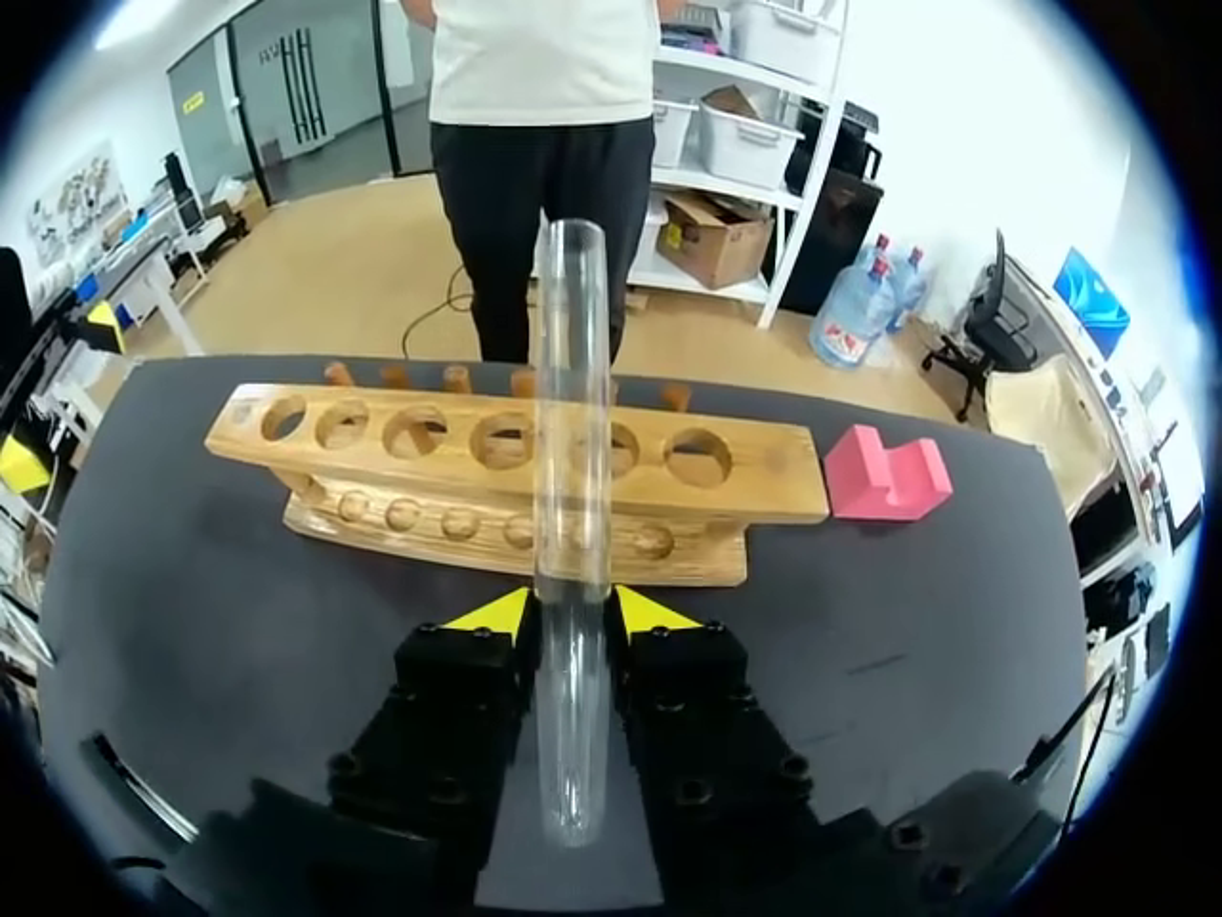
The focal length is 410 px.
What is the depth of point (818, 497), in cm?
11.3
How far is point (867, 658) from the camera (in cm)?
15.5
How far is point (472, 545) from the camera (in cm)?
17.4
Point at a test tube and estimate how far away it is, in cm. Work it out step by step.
Location: (569, 344)
Opposite edges: (535, 532), (610, 532)
Apparent span = 610 - 535 = 75 px
Real span ≈ 1.9 cm
Depth = focal length · real span / apparent span = 410 · 1.9 / 75 = 10.4 cm
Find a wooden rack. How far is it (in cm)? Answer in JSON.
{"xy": [755, 476], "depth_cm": 11.6}
